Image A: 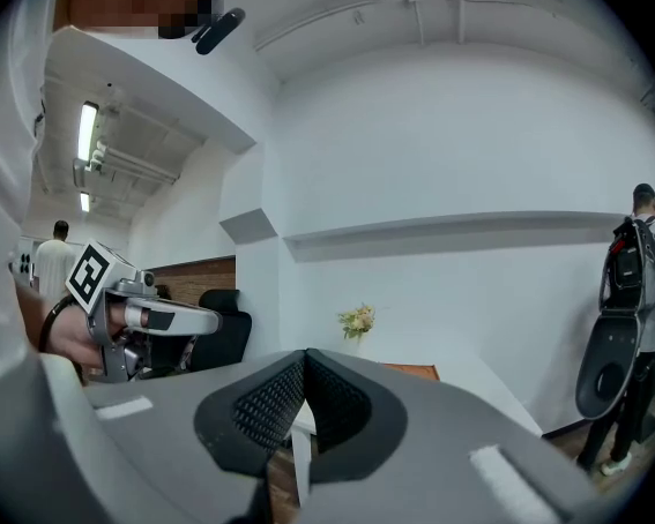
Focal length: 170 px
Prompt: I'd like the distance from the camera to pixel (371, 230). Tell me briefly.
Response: Around 38.7 inches.

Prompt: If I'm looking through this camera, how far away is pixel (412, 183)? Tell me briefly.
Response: 31.7 inches.

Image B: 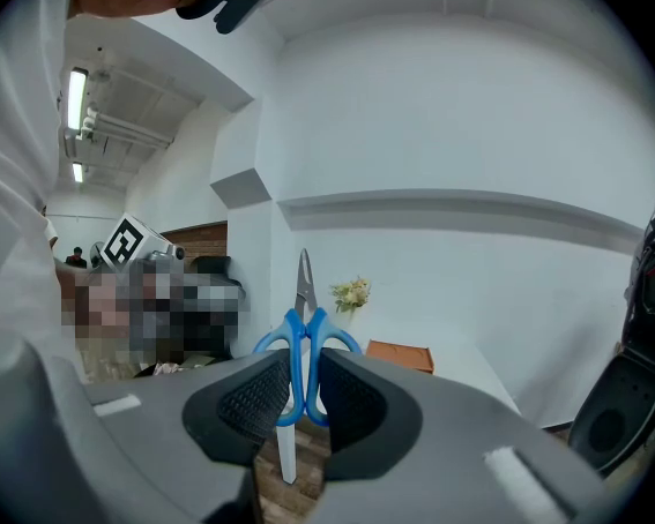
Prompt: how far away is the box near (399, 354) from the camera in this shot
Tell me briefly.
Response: Approximately 23.8 inches.

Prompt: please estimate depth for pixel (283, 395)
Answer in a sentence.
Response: I'd estimate 3.5 inches.

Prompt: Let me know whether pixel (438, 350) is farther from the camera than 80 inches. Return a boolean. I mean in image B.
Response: False

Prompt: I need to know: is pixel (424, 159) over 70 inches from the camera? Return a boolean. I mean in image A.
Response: False

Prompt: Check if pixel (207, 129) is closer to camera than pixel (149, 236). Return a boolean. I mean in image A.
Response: True

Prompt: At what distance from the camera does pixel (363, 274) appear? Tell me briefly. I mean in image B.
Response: Roughly 37.3 inches from the viewpoint.

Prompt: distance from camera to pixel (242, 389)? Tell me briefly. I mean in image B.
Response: Approximately 2.2 inches.

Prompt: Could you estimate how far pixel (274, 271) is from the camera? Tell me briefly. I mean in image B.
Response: Approximately 37.9 inches.

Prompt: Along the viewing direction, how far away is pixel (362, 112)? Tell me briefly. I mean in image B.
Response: Maybe 29.7 inches.

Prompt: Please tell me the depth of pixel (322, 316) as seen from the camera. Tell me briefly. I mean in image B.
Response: Looks like 5.0 inches.

